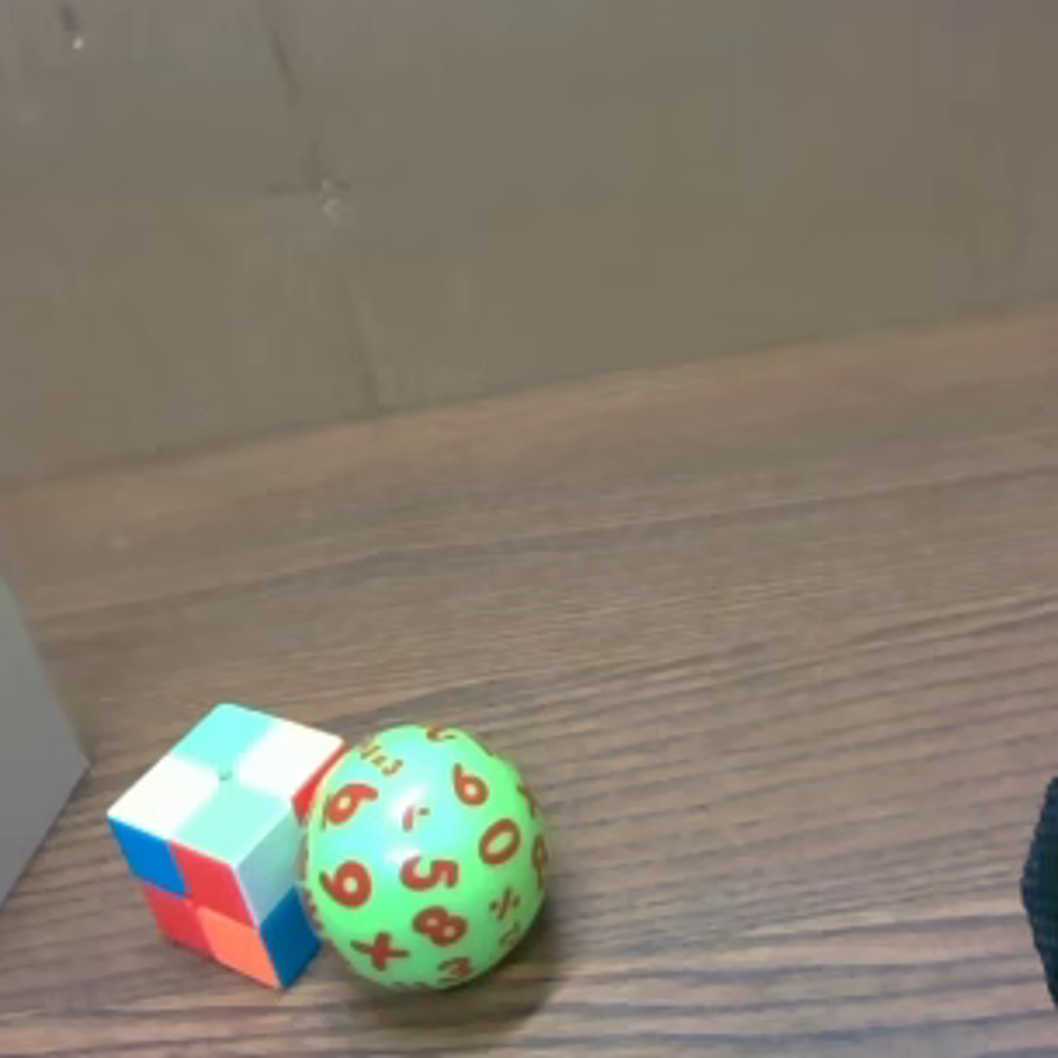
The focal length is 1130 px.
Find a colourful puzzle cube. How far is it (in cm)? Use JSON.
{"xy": [206, 820], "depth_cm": 30.4}
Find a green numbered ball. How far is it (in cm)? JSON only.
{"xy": [424, 837], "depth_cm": 27.3}
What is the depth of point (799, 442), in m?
0.52
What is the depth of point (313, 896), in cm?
28.0
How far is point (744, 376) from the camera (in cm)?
60.2
